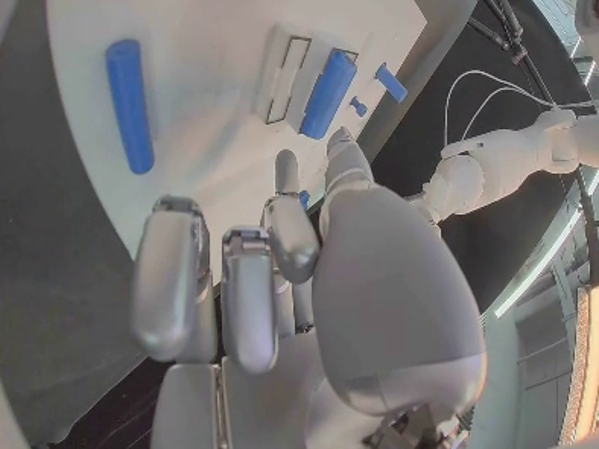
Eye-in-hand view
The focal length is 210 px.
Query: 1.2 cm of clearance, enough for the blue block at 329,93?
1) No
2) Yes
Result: 1
